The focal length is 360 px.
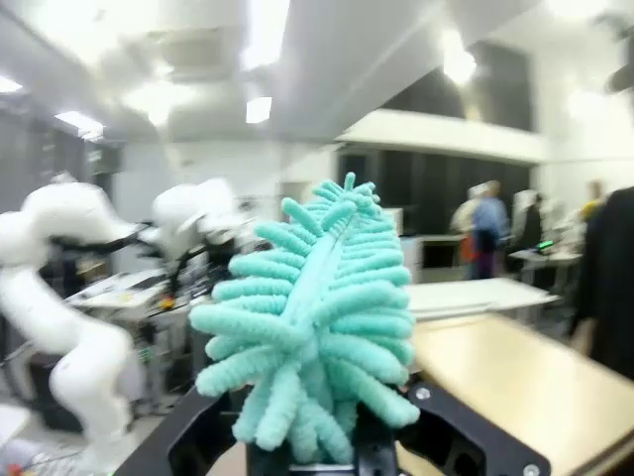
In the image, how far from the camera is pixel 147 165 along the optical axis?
6087mm

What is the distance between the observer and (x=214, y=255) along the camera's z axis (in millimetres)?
665

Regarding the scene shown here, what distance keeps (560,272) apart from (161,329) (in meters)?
5.16

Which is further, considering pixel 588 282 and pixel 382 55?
pixel 382 55

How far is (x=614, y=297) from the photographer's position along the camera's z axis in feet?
1.66

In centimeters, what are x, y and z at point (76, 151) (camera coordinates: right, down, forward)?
(-374.0, -151.0, 453.2)

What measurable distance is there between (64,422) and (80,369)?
1843 millimetres

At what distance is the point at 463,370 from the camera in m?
0.38

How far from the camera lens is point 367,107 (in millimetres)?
4192

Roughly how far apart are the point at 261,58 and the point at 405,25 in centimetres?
134.8

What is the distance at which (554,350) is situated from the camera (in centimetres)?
39.6

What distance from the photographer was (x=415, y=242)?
5430 mm

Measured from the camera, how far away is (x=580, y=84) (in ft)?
16.95

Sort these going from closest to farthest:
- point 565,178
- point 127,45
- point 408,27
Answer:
point 408,27, point 127,45, point 565,178

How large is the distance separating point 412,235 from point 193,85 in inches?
221.84

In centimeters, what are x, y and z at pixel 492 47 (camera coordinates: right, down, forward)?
(405.8, -463.5, 660.7)

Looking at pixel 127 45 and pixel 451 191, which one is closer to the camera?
pixel 127 45

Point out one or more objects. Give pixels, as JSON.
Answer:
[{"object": "duster", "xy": [317, 318]}]
